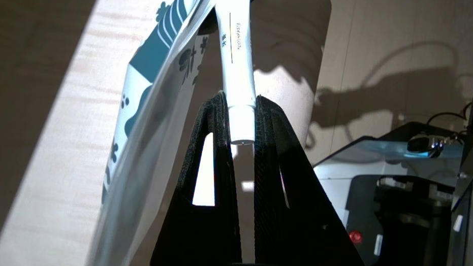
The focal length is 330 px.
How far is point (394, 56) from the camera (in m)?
1.07
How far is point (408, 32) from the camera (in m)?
1.08
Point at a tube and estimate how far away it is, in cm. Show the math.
Position in the image: (232, 6)
Endpoints: (221, 58), (251, 57)
Span in the image = sqrt((251 - 221)**2 + (58 - 57)**2) = 30 px
Real span ~ 1.1 cm
Depth = focal length * real span / span in the image = 330 * 1.1 / 30 = 12.1 cm
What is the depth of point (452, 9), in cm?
110.0
